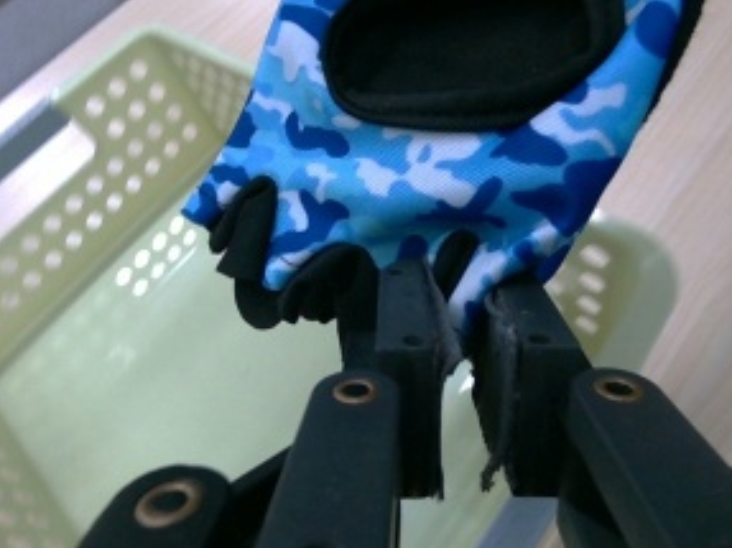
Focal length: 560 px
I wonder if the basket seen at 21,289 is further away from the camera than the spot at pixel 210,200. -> yes
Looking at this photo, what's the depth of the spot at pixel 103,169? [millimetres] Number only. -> 308
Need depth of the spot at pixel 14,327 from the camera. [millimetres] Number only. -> 309
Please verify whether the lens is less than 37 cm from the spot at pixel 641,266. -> yes
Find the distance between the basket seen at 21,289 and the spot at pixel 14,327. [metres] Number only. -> 0.022
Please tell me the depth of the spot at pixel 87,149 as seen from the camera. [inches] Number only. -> 15.8
